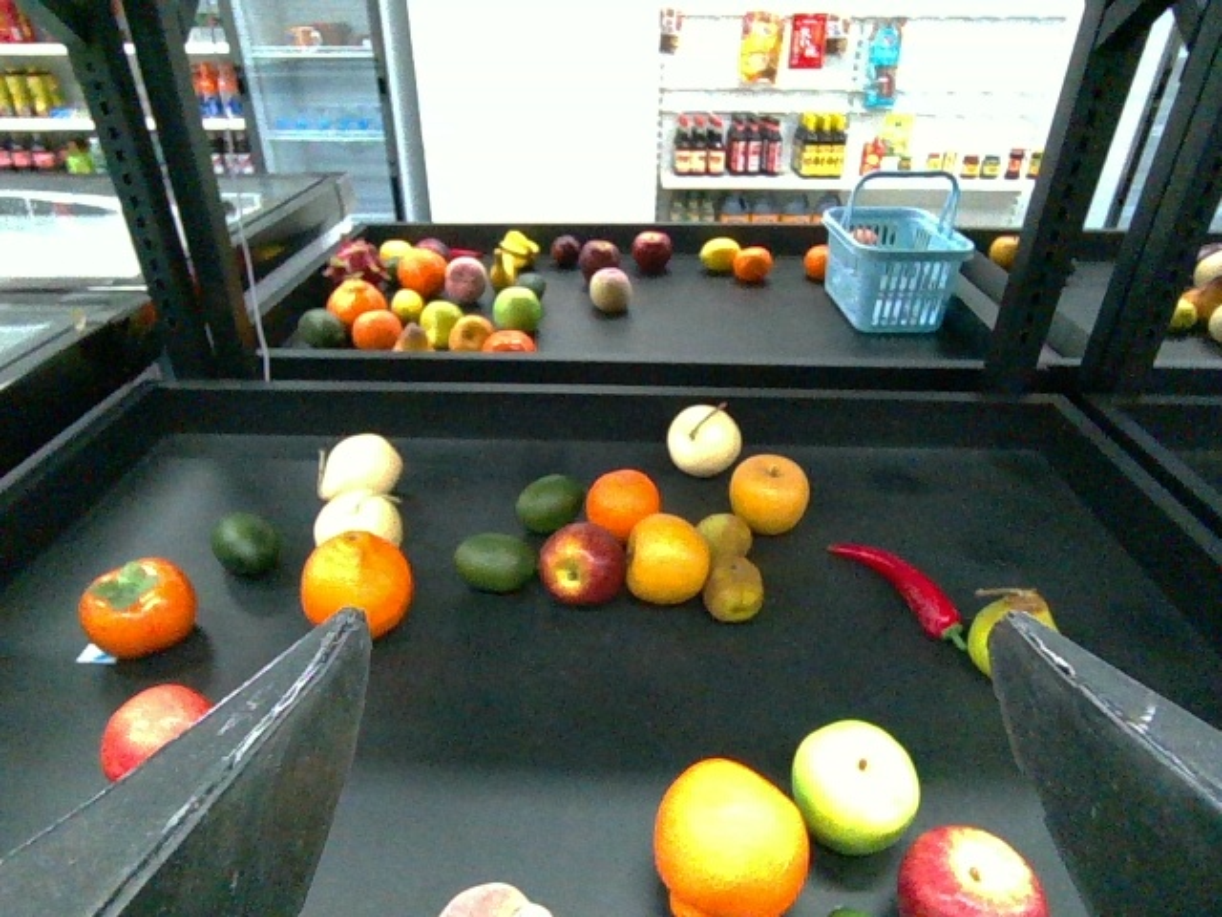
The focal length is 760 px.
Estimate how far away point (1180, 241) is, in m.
0.888
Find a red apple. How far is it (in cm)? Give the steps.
Location: (583, 562)
Opposite edges: (539, 563), (625, 563)
Size in the image = 625 − 539 = 86 px
True size ≈ 8.0 cm
Distance = focal length × true size / size in the image = 760 × 8.0 / 86 = 70.7 cm
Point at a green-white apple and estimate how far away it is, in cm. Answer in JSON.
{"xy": [856, 784], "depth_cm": 49.1}
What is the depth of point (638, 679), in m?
0.647
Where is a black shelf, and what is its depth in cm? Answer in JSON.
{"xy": [573, 705], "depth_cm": 62.1}
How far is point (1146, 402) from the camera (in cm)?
99.3
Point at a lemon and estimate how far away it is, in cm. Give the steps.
Location: (667, 558)
Opposite edges: (668, 514), (668, 604)
Size in the image = 604 − 514 = 90 px
True size ≈ 8.4 cm
Distance = focal length × true size / size in the image = 760 × 8.4 / 90 = 70.9 cm
